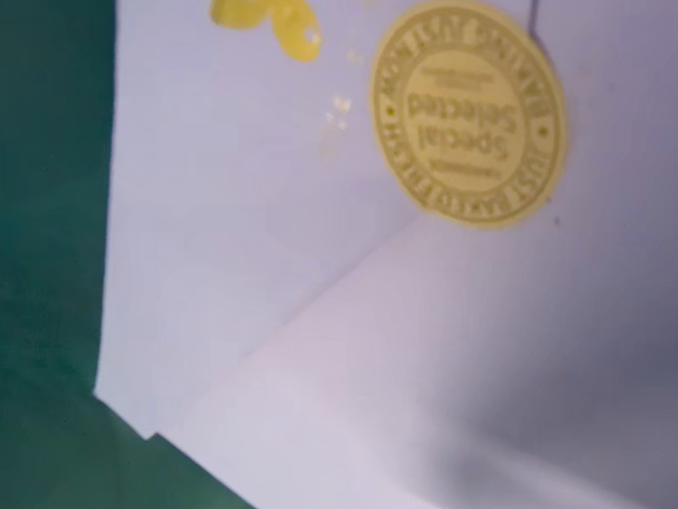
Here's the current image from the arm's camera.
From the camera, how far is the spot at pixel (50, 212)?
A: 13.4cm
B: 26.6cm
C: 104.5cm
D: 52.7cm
A
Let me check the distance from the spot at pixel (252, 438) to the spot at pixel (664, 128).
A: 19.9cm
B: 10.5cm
B
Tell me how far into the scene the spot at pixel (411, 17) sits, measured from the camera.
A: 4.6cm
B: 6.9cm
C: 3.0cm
B
